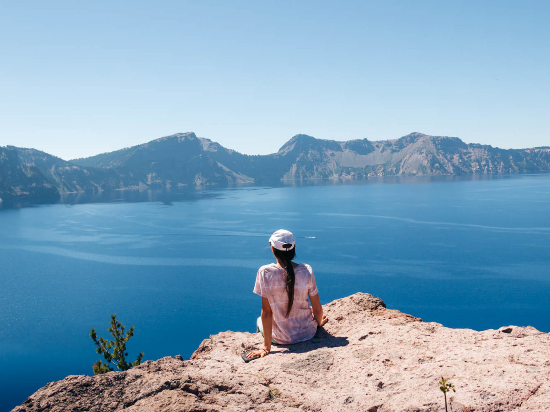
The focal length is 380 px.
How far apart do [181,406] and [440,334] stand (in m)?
4.16

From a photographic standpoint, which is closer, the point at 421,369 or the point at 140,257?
the point at 421,369

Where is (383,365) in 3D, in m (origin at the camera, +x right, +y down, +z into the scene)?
(1.38, 2.03, 4.77)

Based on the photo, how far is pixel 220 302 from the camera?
1349 inches

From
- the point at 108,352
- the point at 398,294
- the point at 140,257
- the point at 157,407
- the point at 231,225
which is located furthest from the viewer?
the point at 231,225

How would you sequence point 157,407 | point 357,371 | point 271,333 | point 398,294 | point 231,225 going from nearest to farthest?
point 157,407, point 357,371, point 271,333, point 398,294, point 231,225

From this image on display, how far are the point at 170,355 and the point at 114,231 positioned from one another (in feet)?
183

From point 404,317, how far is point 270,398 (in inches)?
145

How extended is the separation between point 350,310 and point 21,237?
8123cm

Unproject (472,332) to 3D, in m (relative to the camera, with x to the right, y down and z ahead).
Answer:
(3.03, 1.96, 5.77)

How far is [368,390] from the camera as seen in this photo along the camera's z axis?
14.0 feet

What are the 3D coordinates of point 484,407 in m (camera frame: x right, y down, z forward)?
(1.89, 1.84, 3.40)

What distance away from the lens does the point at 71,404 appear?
157 inches

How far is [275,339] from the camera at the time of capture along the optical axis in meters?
6.00

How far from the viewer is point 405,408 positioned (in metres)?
3.68

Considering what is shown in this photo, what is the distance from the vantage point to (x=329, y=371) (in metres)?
4.89

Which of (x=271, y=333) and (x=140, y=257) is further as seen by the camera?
(x=140, y=257)

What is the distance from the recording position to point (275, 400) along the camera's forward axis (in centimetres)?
421

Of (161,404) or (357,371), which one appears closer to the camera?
(161,404)

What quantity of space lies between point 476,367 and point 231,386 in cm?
276

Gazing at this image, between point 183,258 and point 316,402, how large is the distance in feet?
160

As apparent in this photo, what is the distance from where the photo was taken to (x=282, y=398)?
425 centimetres

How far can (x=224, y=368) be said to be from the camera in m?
5.44
